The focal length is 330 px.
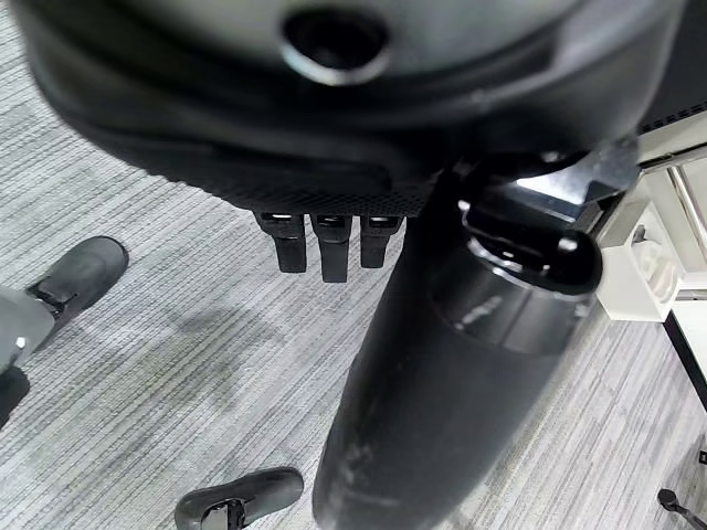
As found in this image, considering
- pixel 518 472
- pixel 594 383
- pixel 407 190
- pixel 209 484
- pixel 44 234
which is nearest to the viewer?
pixel 407 190

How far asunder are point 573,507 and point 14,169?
139.5 centimetres

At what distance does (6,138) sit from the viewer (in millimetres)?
459

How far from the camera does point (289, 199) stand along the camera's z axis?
8.1 cm

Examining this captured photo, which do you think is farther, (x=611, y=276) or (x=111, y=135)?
(x=611, y=276)

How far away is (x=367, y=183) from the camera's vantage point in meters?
0.070

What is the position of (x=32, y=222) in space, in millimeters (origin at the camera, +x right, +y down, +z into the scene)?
(-477, -79, 469)

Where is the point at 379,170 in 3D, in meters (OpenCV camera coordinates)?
(0.002, -0.020, 0.063)

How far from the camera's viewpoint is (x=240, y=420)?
0.569 metres

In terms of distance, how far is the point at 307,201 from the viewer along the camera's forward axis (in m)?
0.083

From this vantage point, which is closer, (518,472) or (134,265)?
(134,265)

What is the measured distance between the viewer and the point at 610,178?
0.200 feet

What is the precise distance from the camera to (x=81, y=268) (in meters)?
0.443

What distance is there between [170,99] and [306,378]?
0.618 m

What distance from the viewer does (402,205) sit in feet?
0.280

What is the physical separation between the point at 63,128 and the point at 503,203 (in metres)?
0.673

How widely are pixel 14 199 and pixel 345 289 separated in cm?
50.9

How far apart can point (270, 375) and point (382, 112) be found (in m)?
0.605

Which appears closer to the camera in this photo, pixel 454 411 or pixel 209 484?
pixel 454 411

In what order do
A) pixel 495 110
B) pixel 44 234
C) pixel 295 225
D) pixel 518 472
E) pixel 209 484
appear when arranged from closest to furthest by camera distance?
pixel 495 110 < pixel 295 225 < pixel 44 234 < pixel 209 484 < pixel 518 472

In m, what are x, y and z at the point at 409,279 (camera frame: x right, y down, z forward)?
(0.008, 0.000, 0.066)

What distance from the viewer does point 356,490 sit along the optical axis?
0.243 feet

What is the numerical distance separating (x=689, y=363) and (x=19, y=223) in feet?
5.724
